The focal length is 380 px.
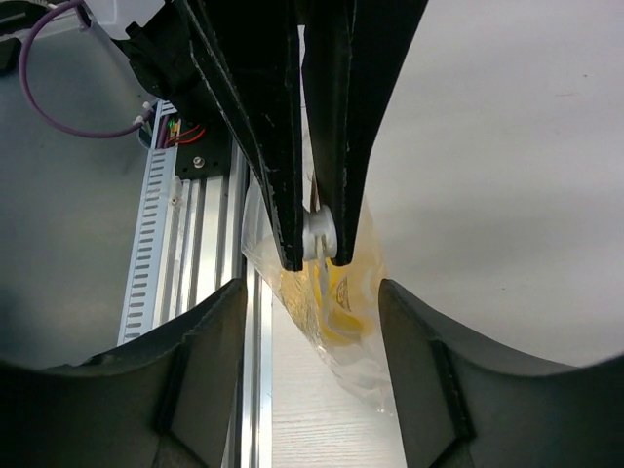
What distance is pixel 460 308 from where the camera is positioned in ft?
1.09

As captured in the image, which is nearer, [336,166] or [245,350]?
[336,166]

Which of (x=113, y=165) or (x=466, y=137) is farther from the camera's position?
(x=113, y=165)

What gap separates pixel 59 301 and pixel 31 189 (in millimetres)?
193

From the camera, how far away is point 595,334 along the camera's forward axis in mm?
302

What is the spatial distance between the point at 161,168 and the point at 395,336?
1.430ft

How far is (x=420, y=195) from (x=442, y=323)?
30.0cm

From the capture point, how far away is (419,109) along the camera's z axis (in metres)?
0.42

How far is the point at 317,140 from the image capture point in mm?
107

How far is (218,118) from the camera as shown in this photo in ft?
1.54

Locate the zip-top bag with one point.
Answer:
[356,356]

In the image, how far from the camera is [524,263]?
0.34 meters

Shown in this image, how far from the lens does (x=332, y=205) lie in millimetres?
105

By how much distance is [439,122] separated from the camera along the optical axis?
40.9 cm

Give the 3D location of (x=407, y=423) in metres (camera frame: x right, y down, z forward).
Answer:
(0.026, 0.052, 0.107)

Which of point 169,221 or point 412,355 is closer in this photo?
point 412,355

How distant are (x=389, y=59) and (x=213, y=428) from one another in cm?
10.1

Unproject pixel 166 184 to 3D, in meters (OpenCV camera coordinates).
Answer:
(-0.183, -0.065, 0.465)
